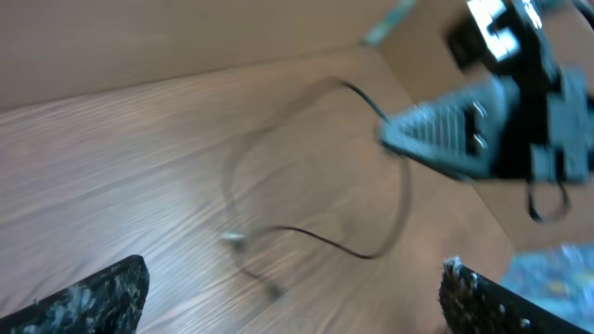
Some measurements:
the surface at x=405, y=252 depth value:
69.7 cm
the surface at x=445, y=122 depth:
20.6 cm
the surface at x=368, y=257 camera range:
64.2 cm
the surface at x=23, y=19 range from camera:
35.2 cm
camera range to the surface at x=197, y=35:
53.4 cm
